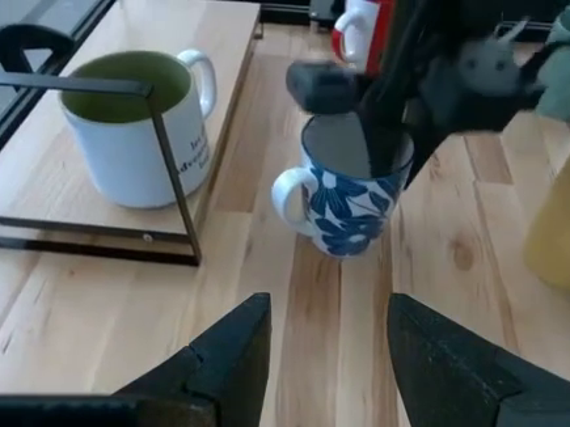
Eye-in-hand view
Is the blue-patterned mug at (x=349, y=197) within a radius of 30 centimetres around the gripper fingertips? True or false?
true
